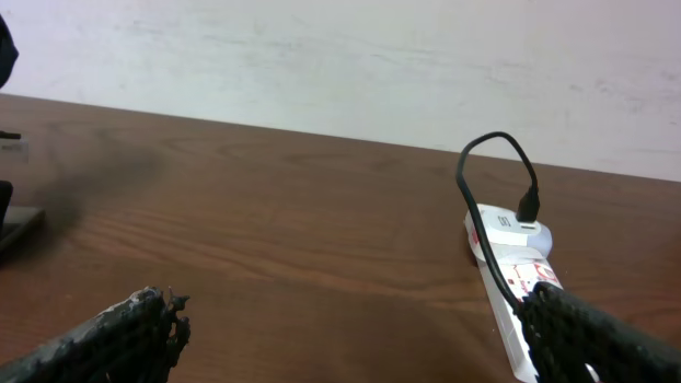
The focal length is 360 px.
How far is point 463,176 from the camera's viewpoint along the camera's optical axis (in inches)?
20.28

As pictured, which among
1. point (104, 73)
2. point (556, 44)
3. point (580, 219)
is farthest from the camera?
point (104, 73)

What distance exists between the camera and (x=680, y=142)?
0.55m

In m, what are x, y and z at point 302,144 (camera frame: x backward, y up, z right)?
(-0.574, 0.075, -0.061)

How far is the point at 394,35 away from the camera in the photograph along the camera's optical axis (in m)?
0.52

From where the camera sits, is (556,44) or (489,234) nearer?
(489,234)

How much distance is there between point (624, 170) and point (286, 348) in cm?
62.0

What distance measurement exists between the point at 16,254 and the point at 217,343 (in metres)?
0.23

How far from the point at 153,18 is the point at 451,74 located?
1.526ft

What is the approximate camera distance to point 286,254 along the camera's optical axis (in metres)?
0.35

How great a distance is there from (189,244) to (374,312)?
196 mm

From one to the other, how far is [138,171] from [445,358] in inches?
17.10

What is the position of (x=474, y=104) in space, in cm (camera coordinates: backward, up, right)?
(-55.6, 13.7, 21.1)

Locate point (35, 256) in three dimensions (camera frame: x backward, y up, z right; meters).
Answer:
(-0.329, -0.061, -0.285)

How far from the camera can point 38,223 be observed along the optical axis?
1.210 ft

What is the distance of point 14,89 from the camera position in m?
0.64

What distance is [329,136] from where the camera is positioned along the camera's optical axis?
0.61 m

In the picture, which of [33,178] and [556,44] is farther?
[556,44]

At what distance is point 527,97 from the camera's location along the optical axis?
21.36 inches

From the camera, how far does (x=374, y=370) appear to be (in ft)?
0.83

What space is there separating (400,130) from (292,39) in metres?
0.22

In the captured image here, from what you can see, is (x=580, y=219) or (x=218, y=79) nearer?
(x=580, y=219)

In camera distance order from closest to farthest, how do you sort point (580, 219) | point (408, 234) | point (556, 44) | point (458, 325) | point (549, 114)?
point (458, 325) < point (408, 234) < point (580, 219) < point (556, 44) < point (549, 114)
